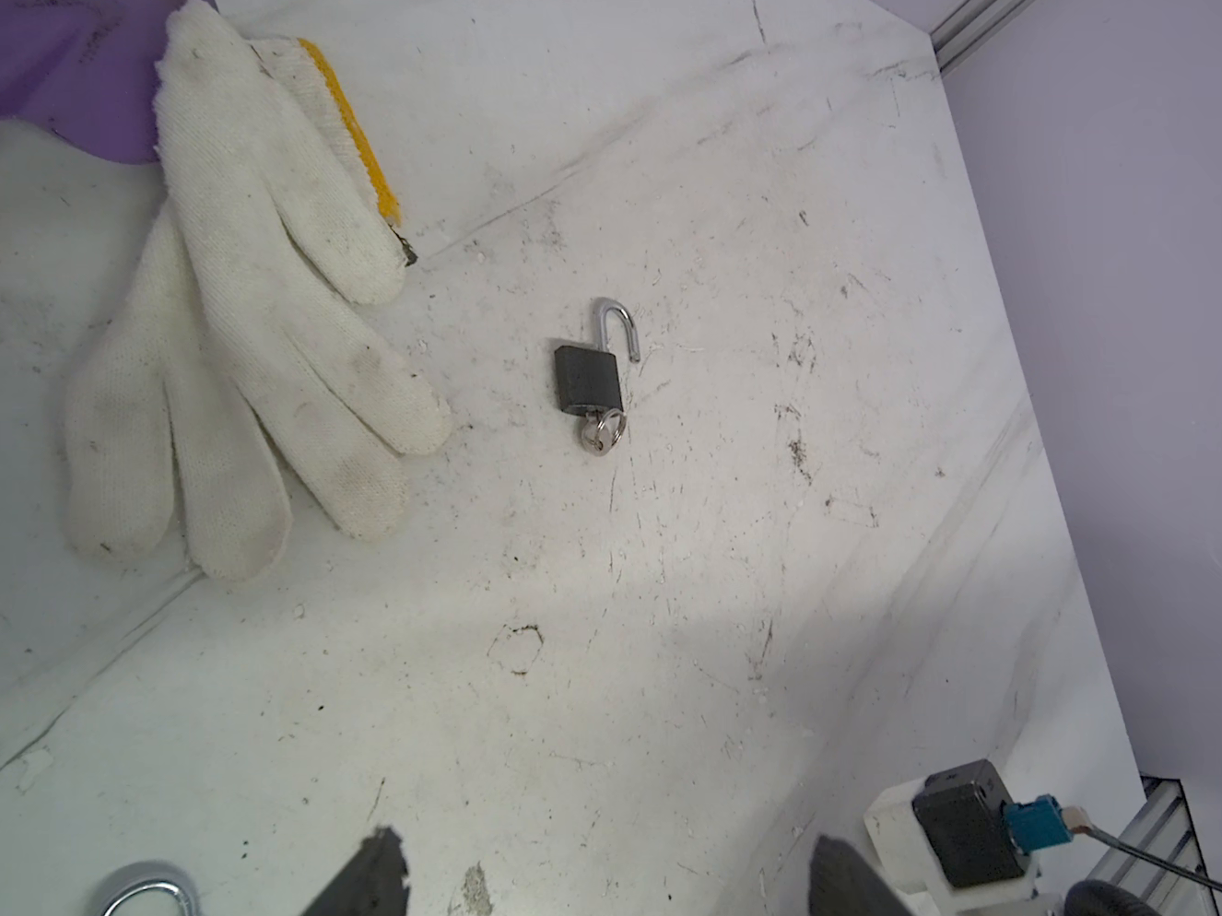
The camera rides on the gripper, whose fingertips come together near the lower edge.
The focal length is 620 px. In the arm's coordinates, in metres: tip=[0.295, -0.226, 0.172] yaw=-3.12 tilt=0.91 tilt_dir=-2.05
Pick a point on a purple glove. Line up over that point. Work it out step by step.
Purple glove: pixel (53, 64)
Going straight down, the gripper lands at: (376, 798)
Gap right in the picture ≈ -0.122 m
Gap up in the picture ≈ 0.201 m
Picture right, in the arm's axes = (cos(yaw), sin(yaw)) = (cos(-3.12), sin(-3.12)) = (-1.000, -0.022)
Picture up, in the arm's axes = (-sin(yaw), cos(yaw)) = (0.022, -1.000)
Move = gap right × picture right + gap up × picture up = -0.122 × (-1.000, -0.022) + 0.201 × (0.022, -1.000) = (0.126, -0.198) m
New position = tip + move = (0.295, -0.226) + (0.126, -0.198) = (0.421, -0.424) m
Length of the move = √(0.126² + (-0.198)²) = 0.235 m
Lined up before moving (within 0.02 m)? 0.235 ≥ 0.02, so no
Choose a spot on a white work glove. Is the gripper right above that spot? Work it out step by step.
White work glove: pixel (245, 362)
Going straight down, the gripper lands at: (376, 798)
Gap right in the picture ≈ -0.060 m
Gap up in the picture ≈ 0.129 m
Picture right, in the arm's axes = (cos(yaw), sin(yaw)) = (cos(-3.12), sin(-3.12)) = (-1.000, -0.022)
Picture up, in the arm's axes = (-sin(yaw), cos(yaw)) = (0.022, -1.000)
Move = gap right × picture right + gap up × picture up = -0.060 × (-1.000, -0.022) + 0.129 × (0.022, -1.000) = (0.063, -0.128) m
New position = tip + move = (0.295, -0.226) + (0.063, -0.128) = (0.358, -0.354) m
Length of the move = √(0.063² + (-0.128)²) = 0.143 m
Lined up (within 0.02 m)? 0.143 ≥ 0.02, so no
